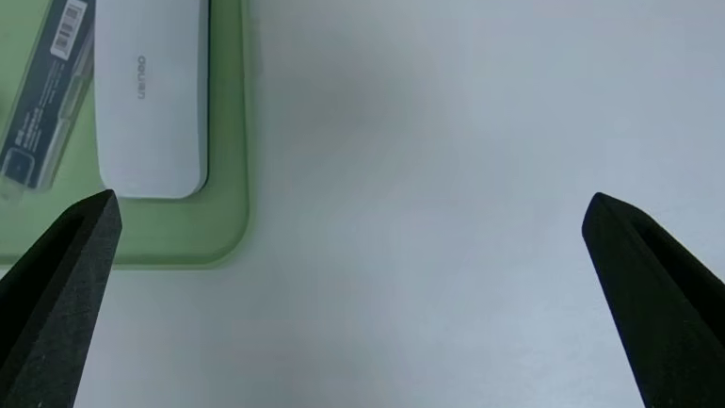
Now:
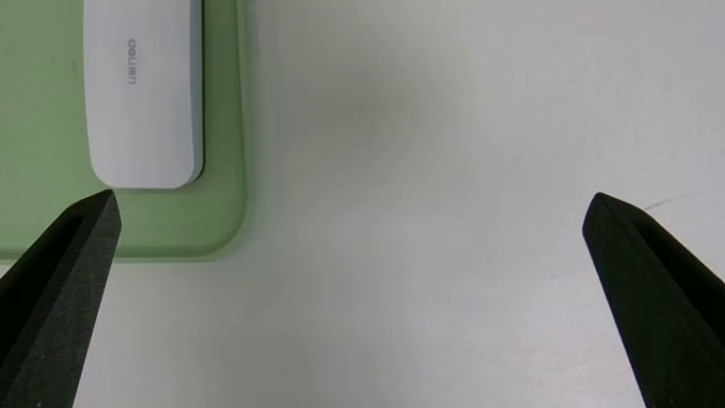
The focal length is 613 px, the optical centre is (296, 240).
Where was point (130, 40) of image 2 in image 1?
[140, 57]
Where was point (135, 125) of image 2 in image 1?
[143, 137]
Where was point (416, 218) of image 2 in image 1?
[410, 228]
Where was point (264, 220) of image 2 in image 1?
[265, 229]
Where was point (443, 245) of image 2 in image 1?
[435, 254]
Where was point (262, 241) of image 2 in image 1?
[263, 249]
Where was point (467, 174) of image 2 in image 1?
[459, 188]
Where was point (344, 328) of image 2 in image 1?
[340, 333]
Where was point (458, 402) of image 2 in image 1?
[448, 404]
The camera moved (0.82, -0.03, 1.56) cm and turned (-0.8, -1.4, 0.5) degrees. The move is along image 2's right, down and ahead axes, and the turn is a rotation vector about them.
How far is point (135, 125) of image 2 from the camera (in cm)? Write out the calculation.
In image 1: (143, 137)
Lens distortion: small
Without the rotation = (143, 137) rotated by (0.8, 1.4, -0.5) degrees = (158, 130)
Shift in x = 158 - 135 = 23 px
Pixels from centre = 158 - 296 = -138 px
Depth = (focal length * move right - pixels from centre * move ahead) / shift = (613 * 0.82 - (-138) * 1.56) / 23 = (502.66 - (-215.28)) / 23 = 717.94 / 23 = 31.2 cm
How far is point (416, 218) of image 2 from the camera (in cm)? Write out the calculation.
In image 1: (410, 228)
Lens distortion: small
Without the rotation = (410, 228) rotated by (0.8, 1.4, -0.5) degrees = (425, 218)
Shift in x = 425 - 416 = 9 px, too small to triangulate
Estimated depth: about 32.3 cm
